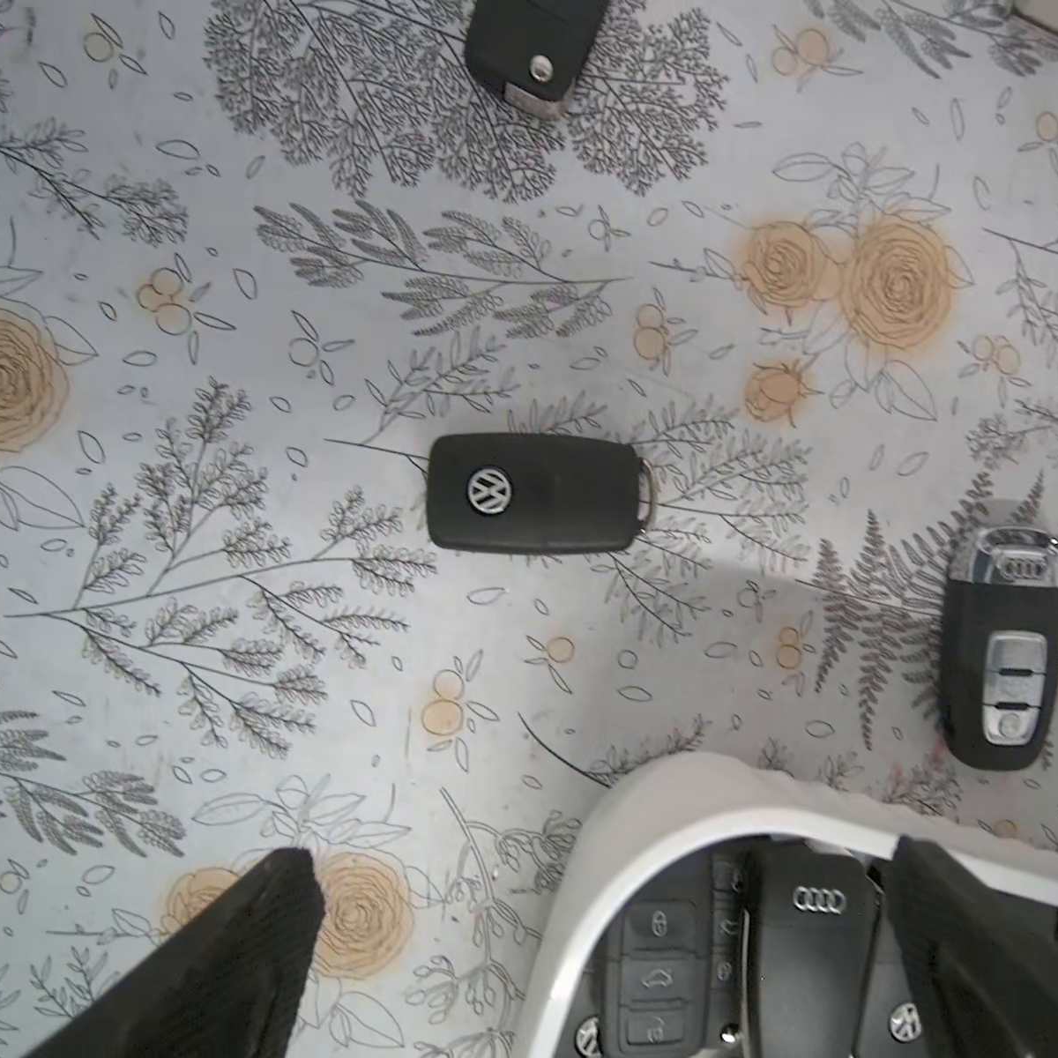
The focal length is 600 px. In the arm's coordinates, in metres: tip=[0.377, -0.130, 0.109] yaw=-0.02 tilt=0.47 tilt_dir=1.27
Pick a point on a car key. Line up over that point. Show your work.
Car key: at (526, 38)
Where the gripper would land: (549, 690)
Error right in the picture ~ -0.008 m
Error up in the picture ~ 0.180 m
Picture right, in the arm's axes = (cos(yaw), sin(yaw)) = (cos(-0.02), sin(-0.02)) = (1.000, -0.020)
Picture up, in the arm's axes = (-sin(yaw), cos(yaw)) = (0.020, 1.000)
Move = error right * picture right + error up * picture up = -0.008 * (1.000, -0.020) + 0.180 * (0.020, 1.000) = (-0.004, 0.180) m
New position = tip + move = (0.377, -0.130) + (-0.004, 0.180) = (0.373, 0.050) m
Distance to move = sqrt((-0.004)**2 + 0.180**2) = 0.180 m
Lined up before the move (within 0.02 m)? 0.180 >= 0.02, so no
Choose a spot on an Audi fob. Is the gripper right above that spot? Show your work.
Audi fob: at (1002, 607)
Where the gripper would land: (549, 690)
Error right in the picture ~ 0.149 m
Error up in the picture ~ 0.025 m
Picture right, in the arm's axes = (cos(yaw), sin(yaw)) = (cos(-0.02), sin(-0.02)) = (1.000, -0.020)
Picture up, in the arm's axes = (-sin(yaw), cos(yaw)) = (0.020, 1.000)
Move = error right * picture right + error up * picture up = 0.149 * (1.000, -0.020) + 0.025 * (0.020, 1.000) = (0.149, 0.022) m
New position = tip + move = (0.377, -0.130) + (0.149, 0.022) = (0.526, -0.108) m
Distance to move = sqrt(0.149**2 + 0.022**2) = 0.151 m
Lined up (within 0.02 m)? 0.151 >= 0.02, so no
